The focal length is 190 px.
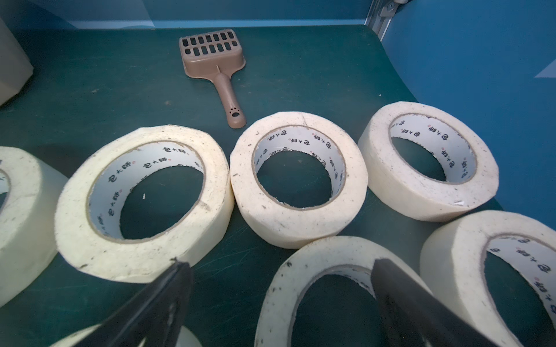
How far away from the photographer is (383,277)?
0.299 ft

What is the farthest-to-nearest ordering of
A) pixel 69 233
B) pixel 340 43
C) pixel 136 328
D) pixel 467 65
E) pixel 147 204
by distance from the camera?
pixel 340 43, pixel 467 65, pixel 147 204, pixel 69 233, pixel 136 328

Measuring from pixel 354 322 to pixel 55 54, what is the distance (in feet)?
1.608

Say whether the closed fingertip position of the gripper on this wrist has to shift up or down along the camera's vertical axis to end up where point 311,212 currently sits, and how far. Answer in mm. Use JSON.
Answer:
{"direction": "up", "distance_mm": 19}

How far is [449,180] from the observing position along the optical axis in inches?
8.08

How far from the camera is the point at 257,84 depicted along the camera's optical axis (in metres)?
0.288

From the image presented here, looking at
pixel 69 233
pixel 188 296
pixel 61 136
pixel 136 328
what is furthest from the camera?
pixel 61 136

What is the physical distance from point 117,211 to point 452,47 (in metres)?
0.437

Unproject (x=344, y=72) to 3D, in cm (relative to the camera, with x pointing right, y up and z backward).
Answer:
(11.4, 14.9, -32.4)

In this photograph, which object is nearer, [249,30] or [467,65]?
[467,65]

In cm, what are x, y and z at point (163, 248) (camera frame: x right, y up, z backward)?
(-7.5, -4.9, -12.9)

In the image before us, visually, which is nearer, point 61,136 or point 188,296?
point 188,296

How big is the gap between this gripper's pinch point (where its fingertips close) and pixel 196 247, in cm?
7.2

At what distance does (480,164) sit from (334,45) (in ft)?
0.969

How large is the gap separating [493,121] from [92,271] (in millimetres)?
397

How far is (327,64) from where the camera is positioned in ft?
1.089

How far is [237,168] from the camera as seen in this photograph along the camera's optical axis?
0.549 ft

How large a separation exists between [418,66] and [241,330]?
0.406 meters

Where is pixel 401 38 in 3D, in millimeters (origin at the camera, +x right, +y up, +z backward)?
(218, 213, -338)

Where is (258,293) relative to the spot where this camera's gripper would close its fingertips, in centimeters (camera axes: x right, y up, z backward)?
(-1.5, -3.9, -5.5)

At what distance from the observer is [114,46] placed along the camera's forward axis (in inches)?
12.31

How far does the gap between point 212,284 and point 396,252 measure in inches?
6.24

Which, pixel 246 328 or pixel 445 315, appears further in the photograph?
pixel 246 328

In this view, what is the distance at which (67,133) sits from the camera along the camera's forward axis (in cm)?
21.6

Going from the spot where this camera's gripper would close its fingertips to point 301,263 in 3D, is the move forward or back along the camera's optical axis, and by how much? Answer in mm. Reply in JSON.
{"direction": "forward", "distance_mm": 32}

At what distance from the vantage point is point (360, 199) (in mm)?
160

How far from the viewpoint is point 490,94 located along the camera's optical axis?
228mm
